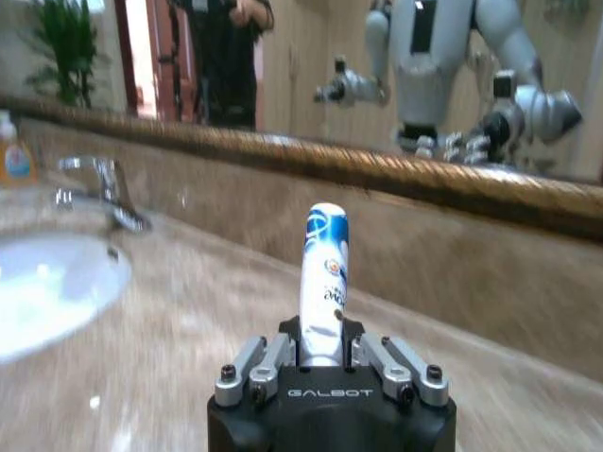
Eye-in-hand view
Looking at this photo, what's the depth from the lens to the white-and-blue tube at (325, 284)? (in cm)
23.2 centimeters
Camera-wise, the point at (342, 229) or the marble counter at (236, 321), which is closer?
the point at (342, 229)
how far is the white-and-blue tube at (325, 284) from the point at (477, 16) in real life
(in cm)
118.1 centimeters
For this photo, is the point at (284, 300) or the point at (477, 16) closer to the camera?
the point at (284, 300)
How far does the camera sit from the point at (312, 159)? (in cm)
47.8 centimeters
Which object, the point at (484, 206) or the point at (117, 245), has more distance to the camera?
the point at (117, 245)
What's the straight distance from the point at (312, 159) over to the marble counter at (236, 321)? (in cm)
21.6 centimeters
